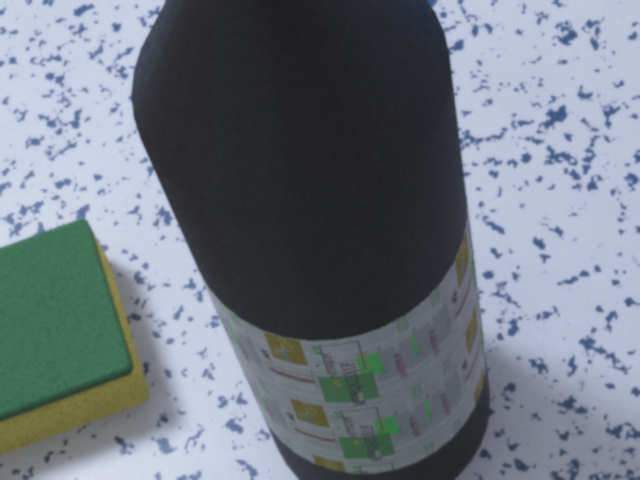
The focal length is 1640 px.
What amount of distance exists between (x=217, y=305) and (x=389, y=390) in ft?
0.211

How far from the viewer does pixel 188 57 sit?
1.351 feet

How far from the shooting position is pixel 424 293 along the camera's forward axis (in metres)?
0.492

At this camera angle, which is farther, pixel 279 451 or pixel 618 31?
pixel 618 31

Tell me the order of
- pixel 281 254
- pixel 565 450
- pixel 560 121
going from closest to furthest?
pixel 281 254, pixel 565 450, pixel 560 121

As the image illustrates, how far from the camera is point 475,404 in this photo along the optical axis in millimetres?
600

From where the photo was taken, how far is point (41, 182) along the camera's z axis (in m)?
0.721

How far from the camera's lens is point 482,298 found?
0.665 metres

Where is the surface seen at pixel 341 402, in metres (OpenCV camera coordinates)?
(0.007, 0.053, 0.536)

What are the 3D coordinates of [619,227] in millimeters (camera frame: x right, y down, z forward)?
(123, -5, 672)

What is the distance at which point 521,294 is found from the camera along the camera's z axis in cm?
66.4

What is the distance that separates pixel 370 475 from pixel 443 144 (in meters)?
0.187

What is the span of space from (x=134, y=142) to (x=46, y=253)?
0.273 feet

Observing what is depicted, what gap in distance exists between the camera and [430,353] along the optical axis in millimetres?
527

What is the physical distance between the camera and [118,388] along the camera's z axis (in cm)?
64.4

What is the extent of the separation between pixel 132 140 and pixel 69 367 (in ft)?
0.424

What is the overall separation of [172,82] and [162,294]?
27.4 cm

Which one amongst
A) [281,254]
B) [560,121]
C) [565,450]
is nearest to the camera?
[281,254]

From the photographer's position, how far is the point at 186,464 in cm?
64.9

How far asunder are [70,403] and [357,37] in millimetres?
281

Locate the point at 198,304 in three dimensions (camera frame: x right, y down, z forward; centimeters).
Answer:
(-5.1, 2.7, 68.2)
